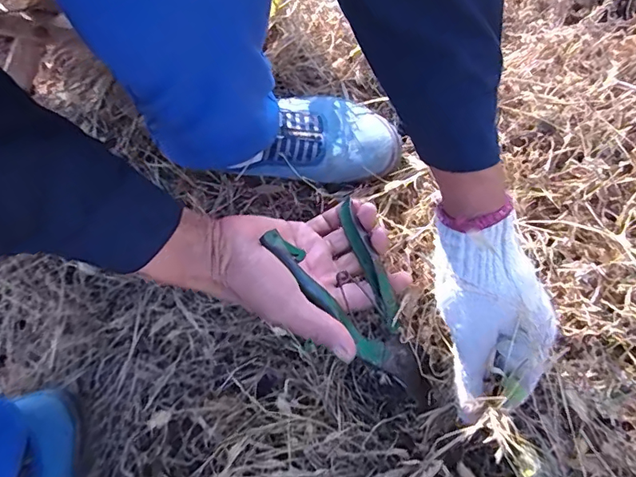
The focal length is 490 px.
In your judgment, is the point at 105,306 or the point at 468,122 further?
the point at 105,306

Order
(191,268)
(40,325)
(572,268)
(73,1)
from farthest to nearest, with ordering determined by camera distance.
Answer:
(40,325)
(572,268)
(191,268)
(73,1)

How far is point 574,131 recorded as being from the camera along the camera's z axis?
0.439m

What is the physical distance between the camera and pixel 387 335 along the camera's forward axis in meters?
0.400

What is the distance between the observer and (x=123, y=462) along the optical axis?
0.461m

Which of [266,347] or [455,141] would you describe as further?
[266,347]

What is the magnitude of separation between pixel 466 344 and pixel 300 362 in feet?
0.475

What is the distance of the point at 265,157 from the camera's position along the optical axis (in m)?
0.473

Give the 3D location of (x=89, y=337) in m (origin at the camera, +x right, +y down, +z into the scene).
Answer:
(-0.194, 0.081, 0.492)

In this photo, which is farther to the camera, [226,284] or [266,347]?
[266,347]

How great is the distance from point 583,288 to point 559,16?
0.342 m

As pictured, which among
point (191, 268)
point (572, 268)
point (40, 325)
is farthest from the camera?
point (40, 325)

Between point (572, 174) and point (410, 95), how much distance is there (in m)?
0.227

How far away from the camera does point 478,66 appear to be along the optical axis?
27.8 cm

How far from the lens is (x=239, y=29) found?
11.58 inches

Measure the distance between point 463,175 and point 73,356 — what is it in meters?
0.381

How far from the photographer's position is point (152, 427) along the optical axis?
0.466 metres

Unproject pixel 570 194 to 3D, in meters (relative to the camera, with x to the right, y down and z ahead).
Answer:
(0.237, -0.041, 0.433)

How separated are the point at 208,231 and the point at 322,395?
152 millimetres

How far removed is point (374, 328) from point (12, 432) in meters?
0.259

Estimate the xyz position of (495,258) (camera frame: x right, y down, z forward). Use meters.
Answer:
(0.114, 0.012, 0.307)

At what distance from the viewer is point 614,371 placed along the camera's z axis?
1.251 feet

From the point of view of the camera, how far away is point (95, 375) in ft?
1.642
